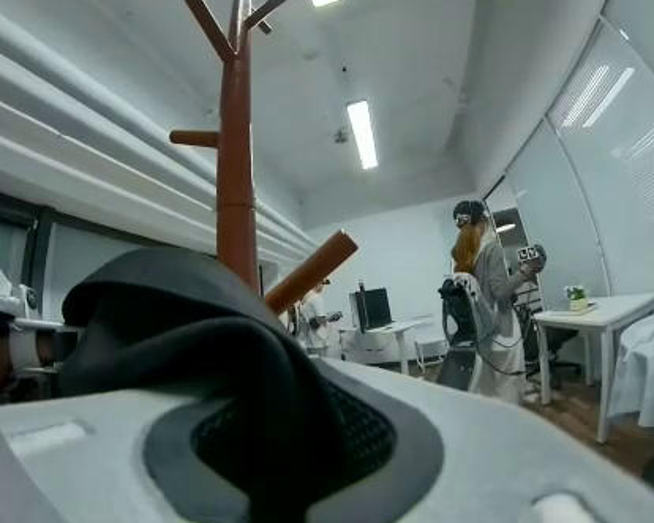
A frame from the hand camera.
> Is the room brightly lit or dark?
The room is fairly brightly lit.
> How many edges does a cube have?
Twelve edges
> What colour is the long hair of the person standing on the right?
The hair is reddish-brown.
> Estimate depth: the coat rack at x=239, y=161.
0.18 meters
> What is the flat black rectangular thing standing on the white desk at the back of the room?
A computer monitor
